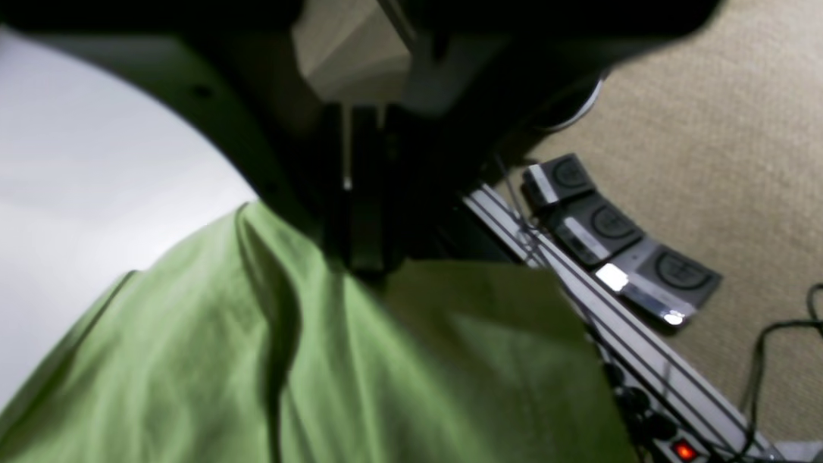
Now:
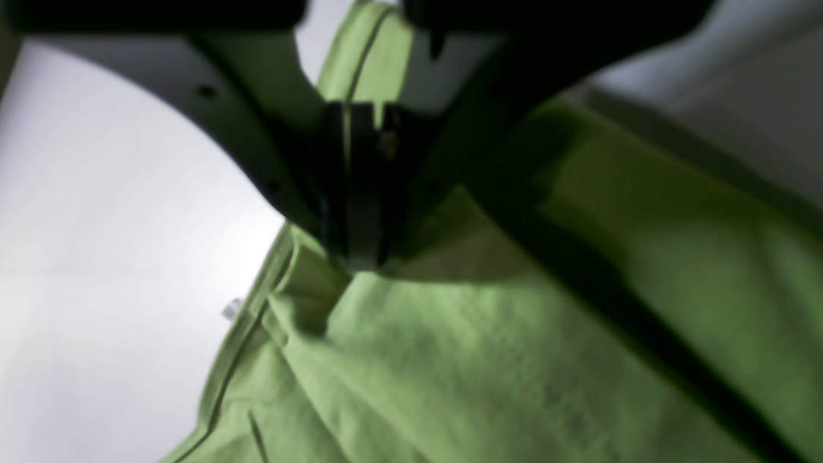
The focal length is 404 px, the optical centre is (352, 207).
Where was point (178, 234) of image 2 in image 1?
[19, 332]
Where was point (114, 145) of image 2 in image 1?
[23, 191]
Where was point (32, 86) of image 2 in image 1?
[7, 60]
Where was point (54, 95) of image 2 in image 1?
[14, 89]
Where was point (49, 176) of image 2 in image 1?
out of view
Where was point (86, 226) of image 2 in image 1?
out of view
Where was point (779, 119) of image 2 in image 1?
out of view
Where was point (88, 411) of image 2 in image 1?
out of view
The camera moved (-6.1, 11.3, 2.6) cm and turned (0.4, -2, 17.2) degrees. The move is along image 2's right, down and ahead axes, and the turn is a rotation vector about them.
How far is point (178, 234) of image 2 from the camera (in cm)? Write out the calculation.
Same point in image 1: (19, 332)
Lens distortion: small
Without the rotation = (19, 332) rotated by (-0.4, 2, -17.2) degrees = (91, 421)
Disparity in y = 421 - 234 = 187 px
Pixels from centre = 421 - 207 = 214 px
Depth = (focal length · move down - pixels from centre · move ahead) / disparity = (404 · 11.3 - 214 · 2.6) / 187 = (4565.2 - 556.4) / 187 = 4008.8 / 187 = 21.4 cm
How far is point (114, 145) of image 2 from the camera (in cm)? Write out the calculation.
Same point in image 1: (23, 191)
Lens distortion: small
Without the rotation = (23, 191) rotated by (-0.4, 2, -17.2) degrees = (55, 288)
Disparity in y = 288 - 145 = 143 px
Pixels from centre = 288 - 207 = 81 px
Depth = (focal length · move down - pixels from centre · move ahead) / disparity = (404 · 11.3 - 81 · 2.6) / 143 = (4565.2 - 210.6) / 143 = 4354.6 / 143 = 30.5 cm
